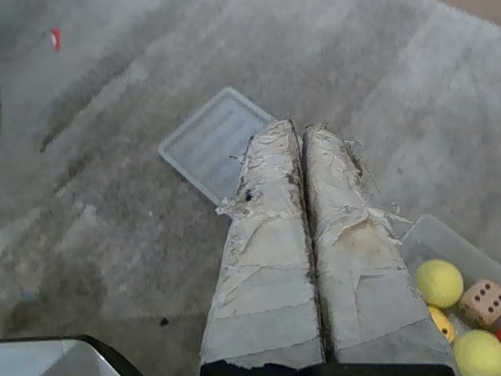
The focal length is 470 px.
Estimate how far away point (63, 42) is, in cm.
99.9
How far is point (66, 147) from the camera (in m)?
0.869
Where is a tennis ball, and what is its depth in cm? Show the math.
Location: (437, 277)
Edge pixels: (426, 260), (453, 303)
Size in the image = √((453 - 426)² + (303 - 260)²) = 51 px
Real size ≈ 6.4 cm
Depth = focal length × real size / size in the image = 470 × 6.4 / 51 = 59.0 cm
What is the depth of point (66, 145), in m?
0.871
